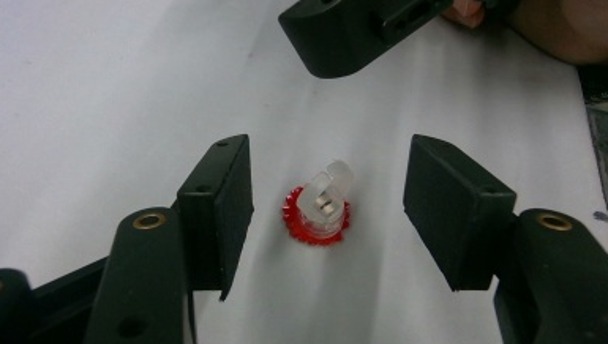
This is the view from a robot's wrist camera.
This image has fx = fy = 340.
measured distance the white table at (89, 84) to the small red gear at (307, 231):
11.3 cm
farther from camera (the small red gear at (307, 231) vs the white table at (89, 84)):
the white table
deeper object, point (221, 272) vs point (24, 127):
point (24, 127)
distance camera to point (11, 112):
13.6 cm
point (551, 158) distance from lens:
14.6 cm
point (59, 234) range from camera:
11.5 cm
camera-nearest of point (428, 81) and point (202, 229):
point (202, 229)
